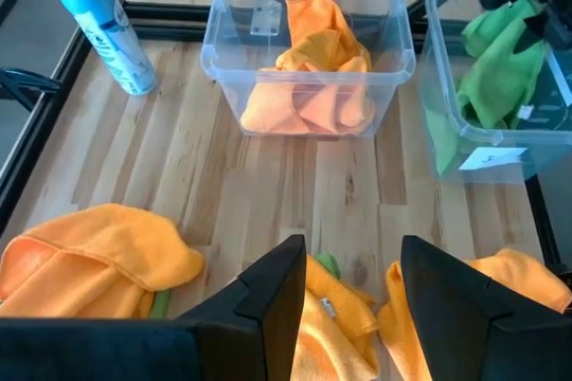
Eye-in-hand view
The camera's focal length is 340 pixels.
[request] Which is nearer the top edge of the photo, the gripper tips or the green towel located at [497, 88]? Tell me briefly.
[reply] The green towel located at [497, 88] is closer to the top edge than the gripper tips.
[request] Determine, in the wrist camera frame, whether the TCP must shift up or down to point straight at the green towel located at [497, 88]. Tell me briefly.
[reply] Up, in its own frame.
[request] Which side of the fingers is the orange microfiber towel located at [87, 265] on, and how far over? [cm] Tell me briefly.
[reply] About 28.1 centimetres left, I think.
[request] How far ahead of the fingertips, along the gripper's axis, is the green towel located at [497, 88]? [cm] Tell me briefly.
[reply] Around 37.2 centimetres forward.
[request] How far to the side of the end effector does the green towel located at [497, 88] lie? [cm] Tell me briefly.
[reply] 21.2 centimetres right, approximately.
